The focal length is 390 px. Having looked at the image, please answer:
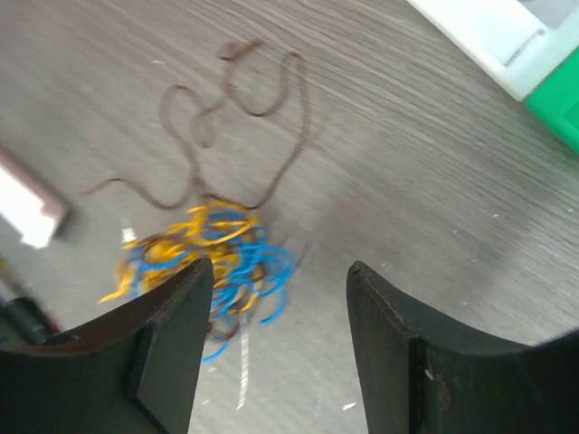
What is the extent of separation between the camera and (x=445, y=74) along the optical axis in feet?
0.701

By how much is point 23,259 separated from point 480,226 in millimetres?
348

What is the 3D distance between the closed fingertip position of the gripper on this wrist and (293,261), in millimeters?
94

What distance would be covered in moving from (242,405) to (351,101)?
20.4 centimetres

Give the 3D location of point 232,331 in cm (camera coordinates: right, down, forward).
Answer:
(-3.8, 7.5, 25.6)

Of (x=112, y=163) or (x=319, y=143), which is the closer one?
(x=319, y=143)

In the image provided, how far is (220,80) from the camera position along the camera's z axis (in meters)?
0.261

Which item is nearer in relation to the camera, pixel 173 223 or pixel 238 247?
pixel 238 247

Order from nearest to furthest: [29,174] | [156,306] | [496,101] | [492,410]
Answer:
[492,410], [156,306], [496,101], [29,174]

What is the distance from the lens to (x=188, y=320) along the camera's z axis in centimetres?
11.2

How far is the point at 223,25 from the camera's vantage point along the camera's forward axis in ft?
0.856

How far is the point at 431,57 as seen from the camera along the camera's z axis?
0.216 m

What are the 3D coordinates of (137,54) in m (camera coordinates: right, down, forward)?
(-0.111, -0.119, 0.285)

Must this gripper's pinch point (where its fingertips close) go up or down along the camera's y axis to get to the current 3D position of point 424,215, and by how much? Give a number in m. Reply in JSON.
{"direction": "up", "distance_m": 0.021}

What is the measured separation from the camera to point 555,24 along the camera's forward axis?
156mm

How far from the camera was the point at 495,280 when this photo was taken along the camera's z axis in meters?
0.204

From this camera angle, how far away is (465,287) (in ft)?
0.685

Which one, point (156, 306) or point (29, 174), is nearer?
point (156, 306)

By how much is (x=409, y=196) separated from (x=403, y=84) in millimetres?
63

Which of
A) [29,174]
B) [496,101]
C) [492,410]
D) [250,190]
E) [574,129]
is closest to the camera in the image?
[492,410]

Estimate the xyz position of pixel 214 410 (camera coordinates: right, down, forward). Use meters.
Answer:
(-0.050, 0.130, 0.260)

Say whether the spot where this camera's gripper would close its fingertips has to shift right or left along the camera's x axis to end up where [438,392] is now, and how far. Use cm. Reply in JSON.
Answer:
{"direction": "right", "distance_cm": 2.8}

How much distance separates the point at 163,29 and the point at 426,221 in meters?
0.223

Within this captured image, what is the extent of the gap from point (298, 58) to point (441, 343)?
0.695ft

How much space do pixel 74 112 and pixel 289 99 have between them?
18.1 centimetres

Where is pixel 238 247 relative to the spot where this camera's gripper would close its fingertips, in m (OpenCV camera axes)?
(-0.024, -0.003, 0.070)

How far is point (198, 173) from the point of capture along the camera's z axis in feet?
0.873
